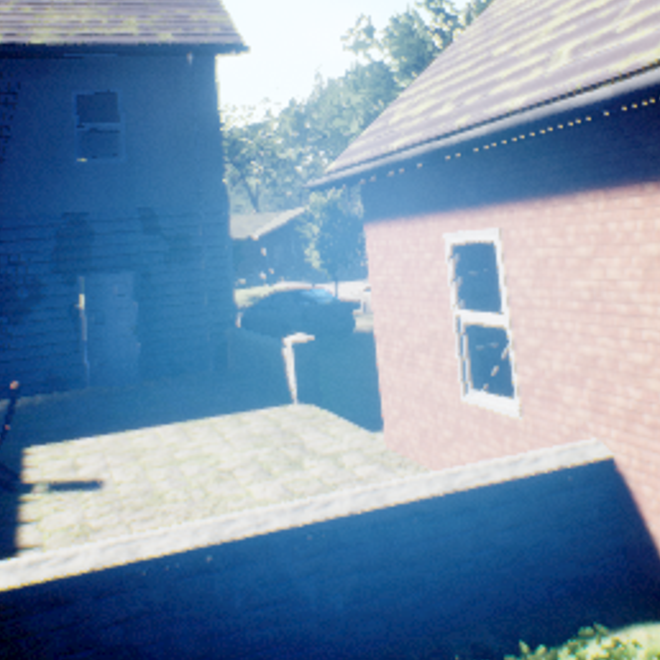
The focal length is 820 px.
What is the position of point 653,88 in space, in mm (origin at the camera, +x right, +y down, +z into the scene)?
(1835, -1366, 4422)

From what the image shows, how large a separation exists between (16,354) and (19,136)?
14.1 feet

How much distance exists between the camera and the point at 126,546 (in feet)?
16.8

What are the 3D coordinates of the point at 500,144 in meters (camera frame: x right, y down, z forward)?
(1.41, -1.54, 6.57)

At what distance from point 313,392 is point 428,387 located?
15.1ft

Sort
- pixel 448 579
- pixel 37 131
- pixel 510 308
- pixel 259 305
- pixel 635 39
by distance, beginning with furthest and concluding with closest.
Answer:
1. pixel 259 305
2. pixel 37 131
3. pixel 510 308
4. pixel 448 579
5. pixel 635 39

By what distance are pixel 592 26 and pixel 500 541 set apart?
384 cm

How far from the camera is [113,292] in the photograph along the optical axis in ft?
54.9

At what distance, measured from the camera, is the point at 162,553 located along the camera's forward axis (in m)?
5.08

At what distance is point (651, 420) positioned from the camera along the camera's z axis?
5.64m

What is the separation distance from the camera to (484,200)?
7.16m

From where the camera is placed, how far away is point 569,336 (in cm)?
634

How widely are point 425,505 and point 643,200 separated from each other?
2414 mm

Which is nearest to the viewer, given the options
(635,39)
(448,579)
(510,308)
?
(635,39)

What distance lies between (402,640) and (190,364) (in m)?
12.6

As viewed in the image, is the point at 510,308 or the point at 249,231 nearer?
the point at 510,308

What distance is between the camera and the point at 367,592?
555 cm

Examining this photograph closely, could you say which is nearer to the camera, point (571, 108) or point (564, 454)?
point (571, 108)

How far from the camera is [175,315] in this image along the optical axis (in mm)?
17525

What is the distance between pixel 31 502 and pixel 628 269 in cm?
674

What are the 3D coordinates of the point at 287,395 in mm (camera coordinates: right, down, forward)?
(-664, 915, 13730)

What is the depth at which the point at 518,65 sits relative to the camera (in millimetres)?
6968

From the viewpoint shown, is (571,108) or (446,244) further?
(446,244)
